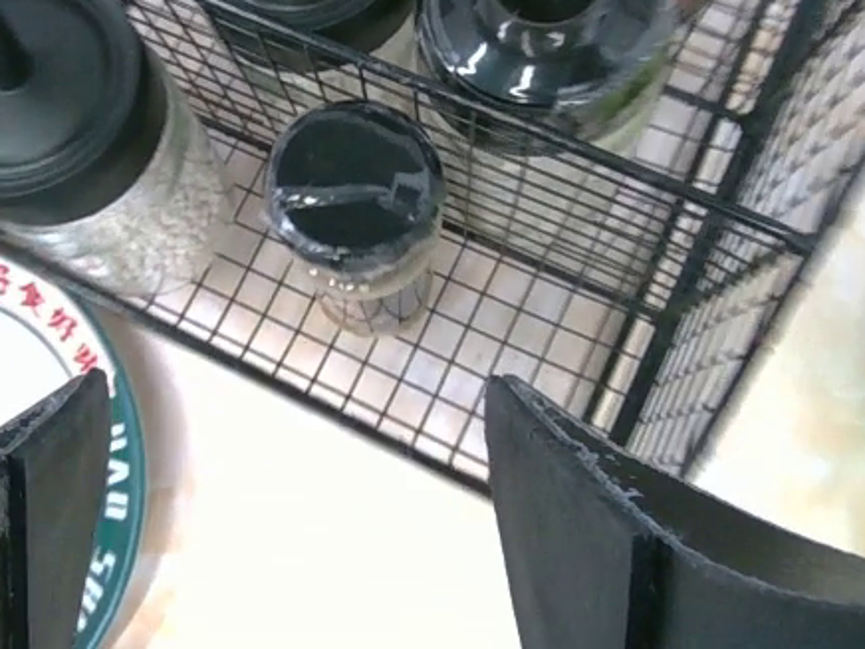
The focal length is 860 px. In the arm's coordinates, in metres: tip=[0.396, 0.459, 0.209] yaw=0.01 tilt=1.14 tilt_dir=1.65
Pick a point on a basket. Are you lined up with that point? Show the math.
Basket: pixel (669, 187)
Where the gripper would land if lowered straight down: (378, 455)
Offset right in the picture ≈ 0.071 m
Offset up in the picture ≈ 0.042 m
Picture right, in the arm's axes = (cos(yaw), sin(yaw)) = (cos(0.01), sin(0.01)) = (1.000, 0.010)
Picture up, in the arm's axes = (-sin(yaw), cos(yaw)) = (-0.010, 1.000)
Move = offset right × picture right + offset up × picture up = 0.071 × (1.000, 0.010) + 0.042 × (-0.010, 1.000) = (0.071, 0.043) m
Target = tip + move = (0.396, 0.459) + (0.071, 0.043) = (0.467, 0.502) m
Distance to move = √(0.071² + 0.043²) = 0.083 m
Lined up (within 0.02 m)? 0.083 ≥ 0.02, so no
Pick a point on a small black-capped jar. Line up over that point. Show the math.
Small black-capped jar: pixel (352, 201)
Where the gripper would land if lowered straight down: (378, 455)
Offset right in the picture ≈ 0.006 m, after correcting for the viewing angle (in raw pixels, the point is left of the landing spot)
Offset up in the picture ≈ 0.047 m
Picture right, in the arm's axes = (cos(yaw), sin(yaw)) = (cos(0.01), sin(0.01)) = (1.000, 0.010)
Picture up, in the arm's axes = (-sin(yaw), cos(yaw)) = (-0.010, 1.000)
Move = offset right × picture right + offset up × picture up = 0.006 × (1.000, 0.010) + 0.047 × (-0.010, 1.000) = (0.006, 0.047) m
Target = tip + move = (0.396, 0.459) + (0.006, 0.047) = (0.402, 0.506) m
Distance to move = √(0.006² + 0.047²) = 0.047 m
Lined up already (within 0.02 m)? 0.047 ≥ 0.02, so no
